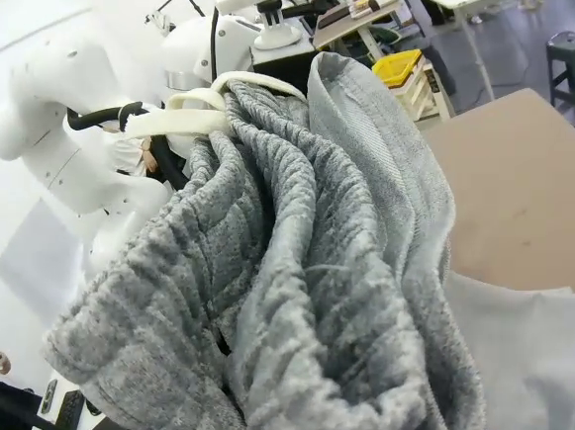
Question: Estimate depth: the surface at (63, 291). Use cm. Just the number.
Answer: 82.0

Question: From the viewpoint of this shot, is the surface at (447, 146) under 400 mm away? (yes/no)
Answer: no

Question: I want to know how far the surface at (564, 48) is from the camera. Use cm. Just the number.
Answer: 131.8

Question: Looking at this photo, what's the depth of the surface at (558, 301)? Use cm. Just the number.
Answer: 31.6

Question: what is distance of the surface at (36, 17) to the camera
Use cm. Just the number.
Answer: 238.7

